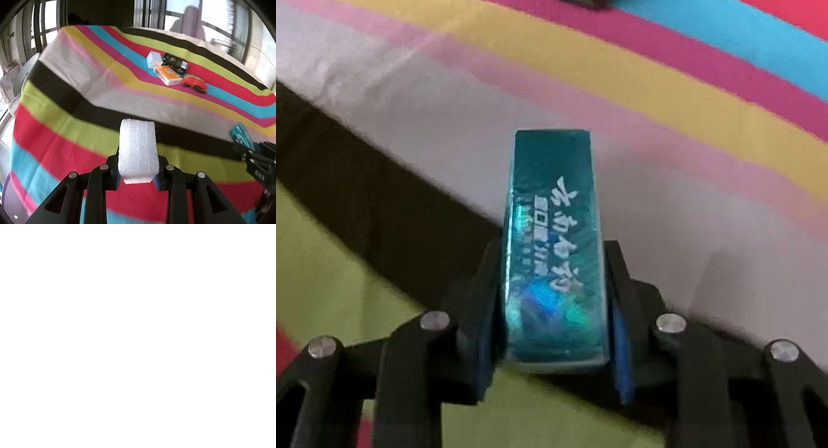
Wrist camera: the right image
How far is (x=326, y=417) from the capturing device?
5.5 centimetres

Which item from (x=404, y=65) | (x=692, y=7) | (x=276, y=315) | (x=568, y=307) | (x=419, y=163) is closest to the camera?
(x=568, y=307)

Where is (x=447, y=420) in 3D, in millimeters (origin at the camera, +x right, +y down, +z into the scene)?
(-35, 70, 117)

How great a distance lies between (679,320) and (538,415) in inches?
2.62

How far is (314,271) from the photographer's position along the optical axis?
0.137 meters

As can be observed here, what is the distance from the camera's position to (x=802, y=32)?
0.236 meters

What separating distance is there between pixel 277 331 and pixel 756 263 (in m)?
0.202

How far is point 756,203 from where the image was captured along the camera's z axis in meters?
0.163

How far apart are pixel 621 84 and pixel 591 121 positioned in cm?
3.5

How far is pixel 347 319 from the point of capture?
130 millimetres

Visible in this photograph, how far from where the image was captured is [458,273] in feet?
0.469

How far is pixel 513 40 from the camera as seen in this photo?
0.685ft

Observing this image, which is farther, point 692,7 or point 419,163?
point 692,7

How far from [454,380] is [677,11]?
269 mm

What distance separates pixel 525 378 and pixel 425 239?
0.067m

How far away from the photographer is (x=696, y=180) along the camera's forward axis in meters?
0.168

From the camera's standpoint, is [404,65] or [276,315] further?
[404,65]

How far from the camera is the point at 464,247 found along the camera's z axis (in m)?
0.148

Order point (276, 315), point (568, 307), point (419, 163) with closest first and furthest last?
point (568, 307) < point (276, 315) < point (419, 163)

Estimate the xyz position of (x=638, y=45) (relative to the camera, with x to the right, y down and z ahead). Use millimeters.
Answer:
(55, -109, 214)

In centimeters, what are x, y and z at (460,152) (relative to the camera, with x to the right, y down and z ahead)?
(-4.2, -3.2, 16.9)

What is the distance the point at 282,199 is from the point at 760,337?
0.219m

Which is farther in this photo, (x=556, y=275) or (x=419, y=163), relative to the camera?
(x=419, y=163)
